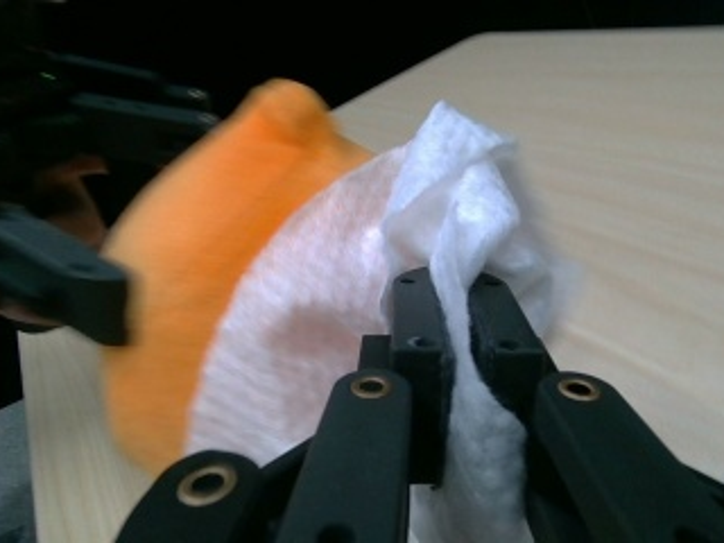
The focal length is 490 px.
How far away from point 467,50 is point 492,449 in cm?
61.2

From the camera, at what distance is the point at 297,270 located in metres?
0.113

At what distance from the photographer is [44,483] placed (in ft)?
0.808

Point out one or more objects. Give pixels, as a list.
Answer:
- white wipe [460, 213]

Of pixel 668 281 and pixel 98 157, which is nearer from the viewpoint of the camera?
pixel 98 157

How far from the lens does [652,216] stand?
25.0cm

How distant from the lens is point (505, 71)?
497 millimetres

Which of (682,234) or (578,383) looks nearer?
(578,383)

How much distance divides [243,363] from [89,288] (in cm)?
3.5

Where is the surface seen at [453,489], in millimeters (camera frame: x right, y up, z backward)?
(15, -35, -77)

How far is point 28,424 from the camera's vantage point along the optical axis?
11.30 inches

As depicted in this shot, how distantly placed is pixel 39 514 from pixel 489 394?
0.801 feet

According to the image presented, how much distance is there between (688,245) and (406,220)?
0.623 feet

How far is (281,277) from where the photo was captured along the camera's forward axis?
11.4 centimetres

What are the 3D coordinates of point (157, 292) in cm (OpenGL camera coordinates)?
(-4.5, -0.5, -11.1)

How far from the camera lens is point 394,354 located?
0.244 ft

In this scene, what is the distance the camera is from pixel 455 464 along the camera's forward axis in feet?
0.250

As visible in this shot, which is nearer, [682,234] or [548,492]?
[548,492]
